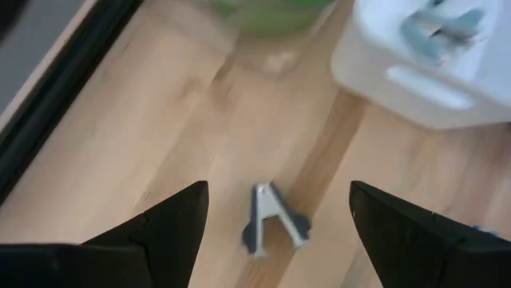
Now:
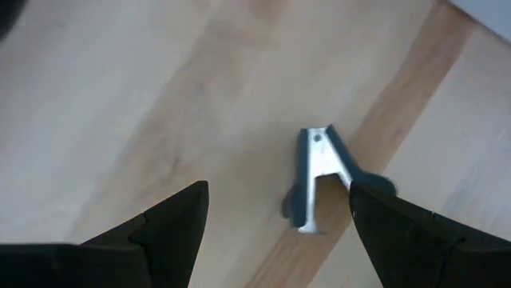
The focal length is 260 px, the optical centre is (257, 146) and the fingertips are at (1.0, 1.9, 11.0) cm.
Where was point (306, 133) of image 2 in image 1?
[255, 187]
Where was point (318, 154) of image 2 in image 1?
[264, 202]
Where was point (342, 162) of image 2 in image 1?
[282, 206]
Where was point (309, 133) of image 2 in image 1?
[257, 187]
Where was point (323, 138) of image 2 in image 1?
[267, 190]
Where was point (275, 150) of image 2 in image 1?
[235, 202]
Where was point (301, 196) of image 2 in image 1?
[252, 232]
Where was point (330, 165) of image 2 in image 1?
[273, 209]
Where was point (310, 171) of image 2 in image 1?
[258, 214]
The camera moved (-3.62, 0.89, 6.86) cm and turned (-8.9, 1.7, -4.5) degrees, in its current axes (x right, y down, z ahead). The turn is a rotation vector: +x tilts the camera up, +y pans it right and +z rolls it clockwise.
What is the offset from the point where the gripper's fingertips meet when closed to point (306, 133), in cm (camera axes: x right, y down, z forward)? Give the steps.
In image 1: (255, 187)
Lens distortion: small
With the camera's turn undone = (255, 187) rotated by (8.9, -1.7, 4.5) degrees = (246, 146)
Shift in x = 246 − 306 = -60 px
Pixels from centre = 246 − 257 = -11 px
Depth = (focal length × move right − pixels from centre × move ahead) ÷ shift = (260 × (-3.62) − (-11) × 6.86) ÷ (-60) = (-941.2 − (-75.46)) ÷ (-60) = -865.74 ÷ (-60) = 14.4 cm
Right of the camera = (x − centre x) × depth ÷ focal length = (306 − 257) × 14.4 ÷ 260 = 2.7 cm
Down from the camera = (y − centre y) × depth ÷ focal length = (133 − 146) × 14.4 ÷ 260 = -0.7 cm
From the fingertips = (right, down, depth) − fingertips = (2.7, -0.7, 14.4) − (1.0, 1.9, 11.0) = (1.7, -2.6, 3.4) cm
Between the fingers? no
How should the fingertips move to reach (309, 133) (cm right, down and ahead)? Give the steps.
In image 1: (257, 187)
Lens distortion: small
With the camera's turn undone = (257, 187) rotated by (8.9, -1.7, 4.5) degrees = (248, 146)
Shift in x = 248 − 309 = -61 px
Pixels from centre = 248 − 257 = -9 px
Depth = (focal length × move right − pixels from centre × move ahead) ÷ shift = (260 × (-3.62) − (-9) × 6.86) ÷ (-61) = (-941.2 − (-61.74)) ÷ (-61) = -879.46 ÷ (-61) = 14.4 cm
Right of the camera = (x − centre x) × depth ÷ focal length = (309 − 257) × 14.4 ÷ 260 = 2.9 cm
Down from the camera = (y − centre y) × depth ÷ focal length = (133 − 146) × 14.4 ÷ 260 = -0.7 cm
From the fingertips = (right, down, depth) − fingertips = (2.9, -0.7, 14.4) − (1.0, 1.9, 11.0) = (1.9, -2.6, 3.4) cm
Between the fingers? no
